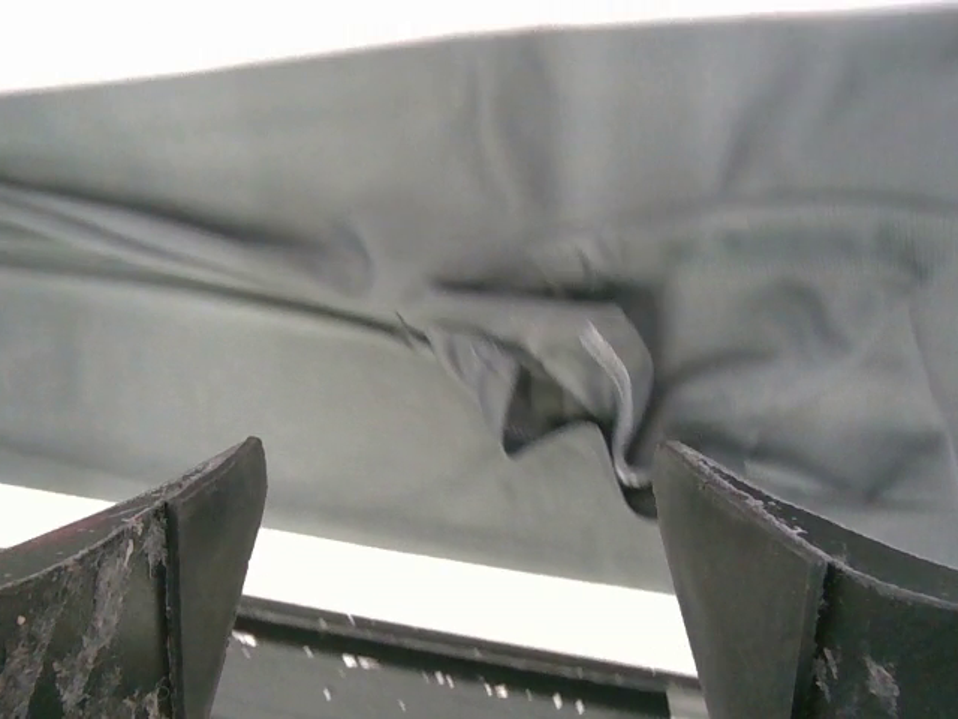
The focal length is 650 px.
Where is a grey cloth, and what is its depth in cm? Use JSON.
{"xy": [714, 223], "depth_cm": 22.5}
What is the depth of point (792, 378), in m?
0.232
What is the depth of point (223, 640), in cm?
12.2
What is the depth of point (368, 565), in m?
0.300
